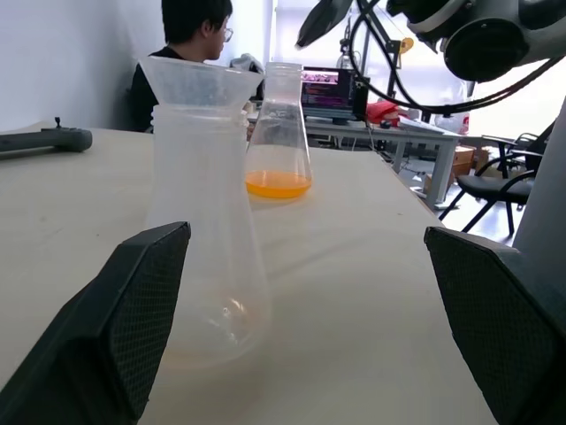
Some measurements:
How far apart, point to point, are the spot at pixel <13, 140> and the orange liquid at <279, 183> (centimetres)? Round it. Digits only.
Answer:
42
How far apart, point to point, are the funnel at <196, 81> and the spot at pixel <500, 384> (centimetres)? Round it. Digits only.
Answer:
14
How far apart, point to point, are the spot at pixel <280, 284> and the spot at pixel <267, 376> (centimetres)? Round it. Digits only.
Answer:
9
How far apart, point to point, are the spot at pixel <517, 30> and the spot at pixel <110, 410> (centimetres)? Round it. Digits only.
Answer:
34
